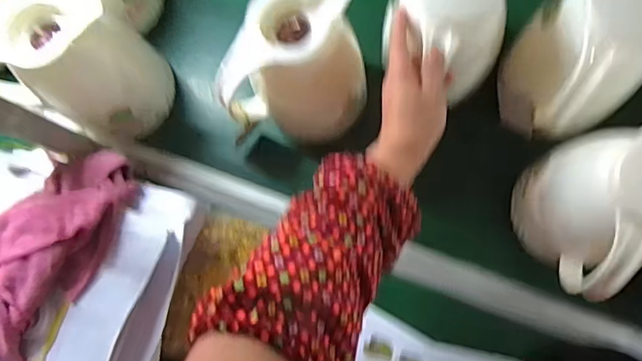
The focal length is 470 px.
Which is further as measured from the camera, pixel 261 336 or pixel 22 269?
pixel 22 269

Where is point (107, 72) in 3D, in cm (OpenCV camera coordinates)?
(-23.2, -11.8, 52.4)

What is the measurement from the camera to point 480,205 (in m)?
0.630

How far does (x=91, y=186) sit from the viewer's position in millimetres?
498

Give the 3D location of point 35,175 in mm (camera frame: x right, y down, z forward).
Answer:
(-322, -5, 545)

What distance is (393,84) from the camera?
44.8 cm

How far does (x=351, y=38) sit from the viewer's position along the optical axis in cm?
51.7

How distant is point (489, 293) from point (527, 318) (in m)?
0.053

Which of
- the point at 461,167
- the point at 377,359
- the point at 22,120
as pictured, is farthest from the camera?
the point at 461,167

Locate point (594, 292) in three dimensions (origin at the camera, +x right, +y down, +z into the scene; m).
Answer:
(0.270, 0.111, 0.445)

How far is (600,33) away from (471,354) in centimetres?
39.5

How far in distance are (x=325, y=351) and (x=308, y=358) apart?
0.027 metres

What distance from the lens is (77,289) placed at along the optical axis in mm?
489

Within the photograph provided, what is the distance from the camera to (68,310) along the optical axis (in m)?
0.490

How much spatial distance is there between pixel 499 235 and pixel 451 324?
13.7 centimetres

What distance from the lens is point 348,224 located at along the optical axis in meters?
0.381

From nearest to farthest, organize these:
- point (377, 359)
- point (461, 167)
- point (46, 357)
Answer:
point (46, 357) → point (377, 359) → point (461, 167)

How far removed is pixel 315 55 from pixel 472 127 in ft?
0.866

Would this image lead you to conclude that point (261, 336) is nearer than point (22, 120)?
Yes

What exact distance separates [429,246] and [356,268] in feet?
0.935

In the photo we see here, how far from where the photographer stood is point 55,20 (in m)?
0.502

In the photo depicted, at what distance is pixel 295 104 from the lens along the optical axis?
0.549 m

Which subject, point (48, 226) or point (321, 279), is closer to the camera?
point (321, 279)
